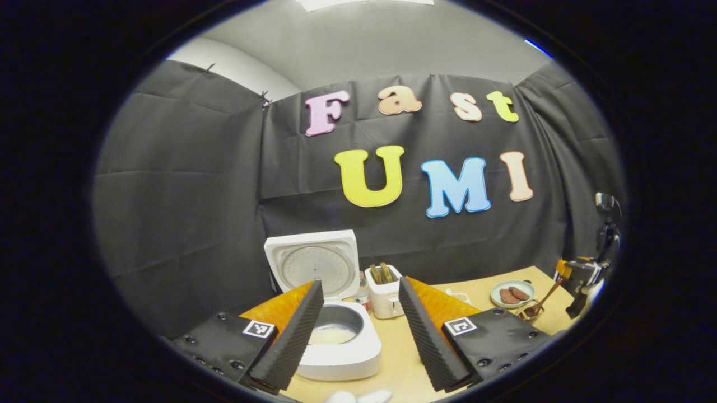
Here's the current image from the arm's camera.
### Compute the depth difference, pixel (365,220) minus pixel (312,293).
Relative to the camera, pixel (365,220) is deeper than pixel (312,293) by 83.0 cm.

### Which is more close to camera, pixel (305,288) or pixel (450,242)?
Between pixel (450,242) and pixel (305,288), the nearer to the camera turns out to be pixel (305,288).

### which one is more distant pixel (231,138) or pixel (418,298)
Between pixel (418,298) and pixel (231,138), the one that lies farther from the camera is pixel (231,138).

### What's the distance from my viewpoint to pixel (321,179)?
Along the camera's viewing axis, pixel (321,179) is 100.0 cm out.

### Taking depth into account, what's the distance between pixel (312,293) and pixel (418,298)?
As the crow flies, pixel (312,293) to pixel (418,298) is 7.9 cm.

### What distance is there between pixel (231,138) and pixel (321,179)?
As the crow flies, pixel (231,138) to pixel (321,179) is 68.5 cm.

